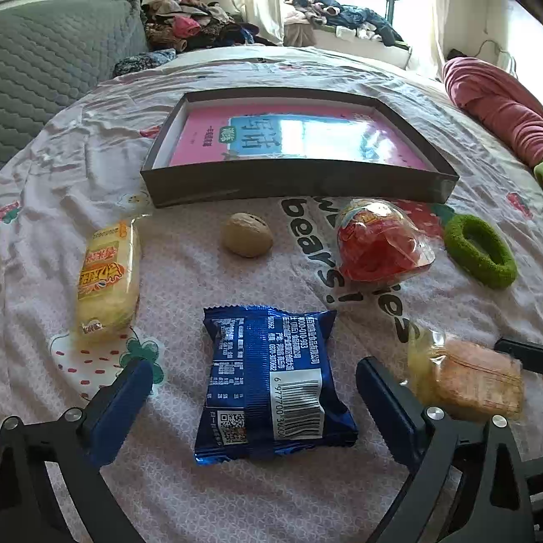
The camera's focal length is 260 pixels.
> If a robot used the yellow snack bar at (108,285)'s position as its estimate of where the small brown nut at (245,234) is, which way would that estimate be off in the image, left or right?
left
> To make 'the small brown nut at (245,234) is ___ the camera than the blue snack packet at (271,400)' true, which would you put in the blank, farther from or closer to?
farther from
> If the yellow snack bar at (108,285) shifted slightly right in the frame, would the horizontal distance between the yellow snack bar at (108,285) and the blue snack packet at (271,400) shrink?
yes
